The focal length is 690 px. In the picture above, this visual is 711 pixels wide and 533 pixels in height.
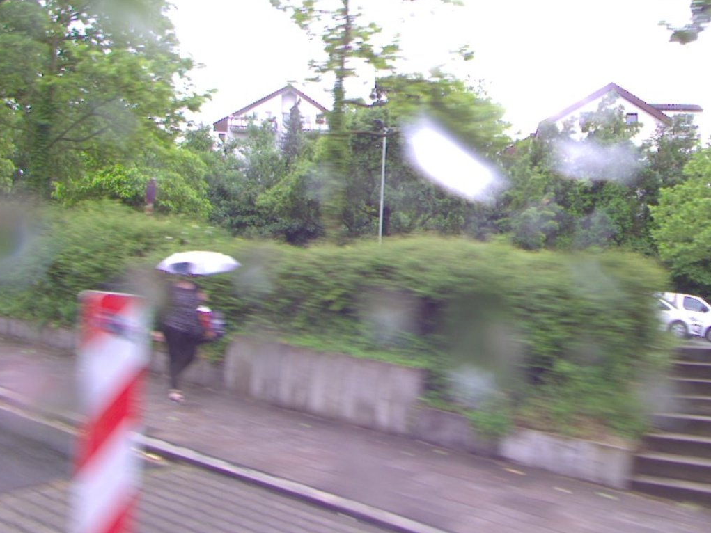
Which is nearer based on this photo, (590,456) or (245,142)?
(590,456)

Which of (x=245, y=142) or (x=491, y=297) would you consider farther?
(x=245, y=142)

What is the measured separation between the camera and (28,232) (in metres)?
13.9

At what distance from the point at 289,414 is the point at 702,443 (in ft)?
14.7

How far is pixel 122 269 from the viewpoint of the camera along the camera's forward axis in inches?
429

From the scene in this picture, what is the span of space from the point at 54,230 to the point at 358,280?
22.5ft

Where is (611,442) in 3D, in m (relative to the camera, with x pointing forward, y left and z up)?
(6.22, -2.41, -1.59)

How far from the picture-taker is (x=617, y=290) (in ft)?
24.3

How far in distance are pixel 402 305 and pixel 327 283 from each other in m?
1.18

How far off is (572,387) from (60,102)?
1378 cm

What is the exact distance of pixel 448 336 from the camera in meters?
7.80

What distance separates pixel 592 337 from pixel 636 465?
1.40 metres

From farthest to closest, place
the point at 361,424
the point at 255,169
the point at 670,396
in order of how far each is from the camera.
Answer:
1. the point at 255,169
2. the point at 361,424
3. the point at 670,396

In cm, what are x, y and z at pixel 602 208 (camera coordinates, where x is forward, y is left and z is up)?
(4984, -1830, 413)

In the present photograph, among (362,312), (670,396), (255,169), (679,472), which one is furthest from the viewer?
(255,169)

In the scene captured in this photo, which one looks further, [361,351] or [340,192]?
[340,192]

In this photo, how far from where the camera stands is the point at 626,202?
58.6 metres

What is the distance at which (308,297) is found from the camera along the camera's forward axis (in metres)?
9.04

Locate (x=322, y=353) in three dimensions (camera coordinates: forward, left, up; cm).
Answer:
(810, 37, -99)

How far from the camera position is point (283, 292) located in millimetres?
9264

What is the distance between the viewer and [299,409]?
26.9ft

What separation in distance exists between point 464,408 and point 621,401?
1613mm

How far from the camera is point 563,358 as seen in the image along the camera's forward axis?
7.05 metres
